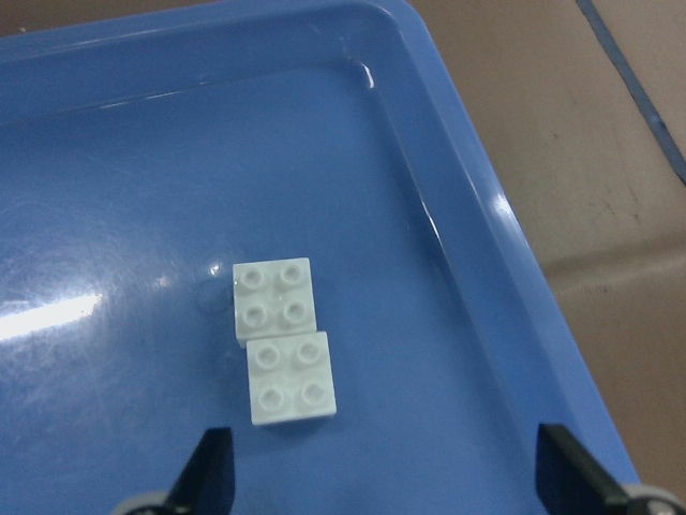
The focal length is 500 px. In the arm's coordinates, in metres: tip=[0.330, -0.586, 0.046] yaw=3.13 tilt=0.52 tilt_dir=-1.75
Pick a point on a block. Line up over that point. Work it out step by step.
Block: pixel (289, 367)
Where the gripper would land: (365, 448)
Gap right in the image ≈ -0.031 m
Gap up in the image ≈ 0.029 m
Image right, in the arm's axes = (cos(yaw), sin(yaw)) = (cos(3.13), sin(3.13)) = (-1.000, 0.012)
Image up, in the arm's axes = (-sin(yaw), cos(yaw)) = (-0.012, -1.000)
Move = gap right × image right + gap up × image up = -0.031 × (-1.000, 0.012) + 0.029 × (-0.012, -1.000) = (0.031, -0.029) m
Target = tip + move = (0.330, -0.586) + (0.031, -0.029) = (0.361, -0.615) m
Distance to move = √(0.031² + (-0.029)²) = 0.042 m
Lined up to begin with (within 0.02 m)? 0.042 ≥ 0.02, so no
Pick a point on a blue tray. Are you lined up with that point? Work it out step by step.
Blue tray: pixel (184, 144)
Where the gripper would land: (365, 448)
Gap right in the image ≈ -0.088 m
Gap up in the image ≈ 0.141 m
Image right, in the arm's axes = (cos(yaw), sin(yaw)) = (cos(3.13), sin(3.13)) = (-1.000, 0.012)
Image up, in the arm's axes = (-sin(yaw), cos(yaw)) = (-0.012, -1.000)
Move = gap right × image right + gap up × image up = -0.088 × (-1.000, 0.012) + 0.141 × (-0.012, -1.000) = (0.086, -0.142) m
Target = tip + move = (0.330, -0.586) + (0.086, -0.142) = (0.416, -0.728) m
Distance to move = √(0.086² + (-0.142)²) = 0.166 m
Lined up (within 0.02 m)? 0.166 ≥ 0.02, so no
